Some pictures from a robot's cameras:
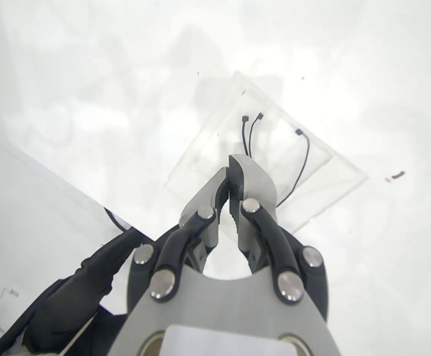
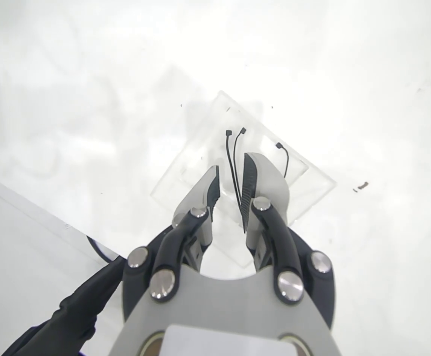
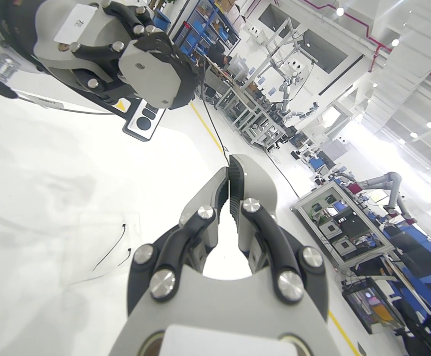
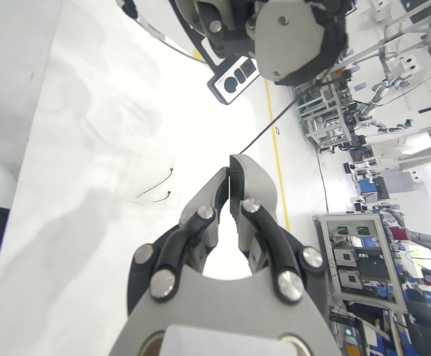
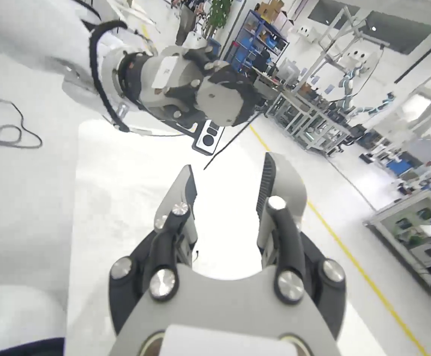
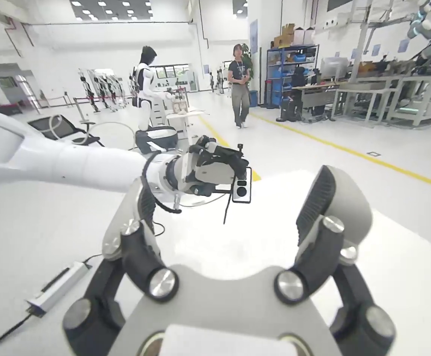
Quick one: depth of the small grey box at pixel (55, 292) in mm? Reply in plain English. 1073 millimetres from the camera.
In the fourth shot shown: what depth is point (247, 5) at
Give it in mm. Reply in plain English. Approximately 89 millimetres.
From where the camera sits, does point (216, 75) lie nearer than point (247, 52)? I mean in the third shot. Yes
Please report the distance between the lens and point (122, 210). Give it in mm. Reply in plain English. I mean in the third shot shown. 370 millimetres.
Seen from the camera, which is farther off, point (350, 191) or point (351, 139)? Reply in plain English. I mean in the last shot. Point (351, 139) is the more distant one.
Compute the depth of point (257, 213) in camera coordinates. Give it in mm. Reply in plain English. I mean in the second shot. Looks like 82 millimetres.
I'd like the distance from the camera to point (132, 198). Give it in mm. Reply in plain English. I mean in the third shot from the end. Maybe 303 millimetres.
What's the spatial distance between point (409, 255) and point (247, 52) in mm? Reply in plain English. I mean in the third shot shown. approx 6016 millimetres
